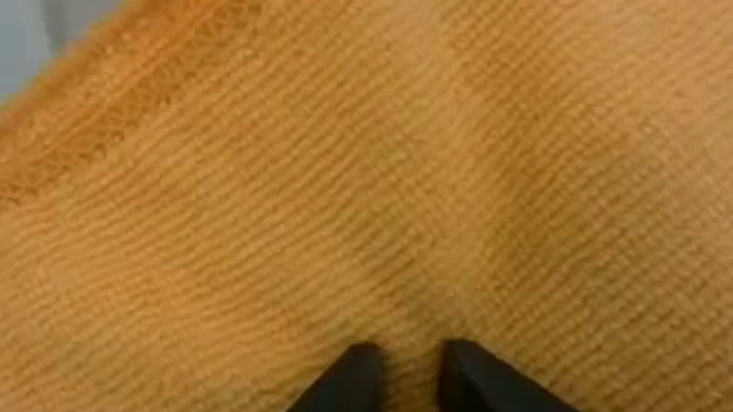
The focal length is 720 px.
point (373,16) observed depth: 12 cm.
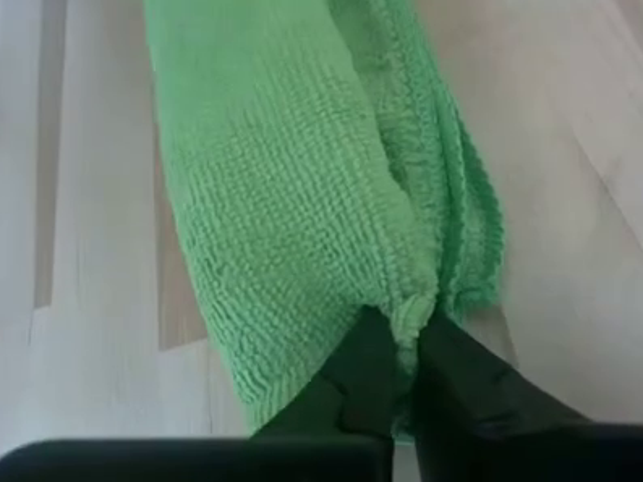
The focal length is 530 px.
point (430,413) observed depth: 8 cm.
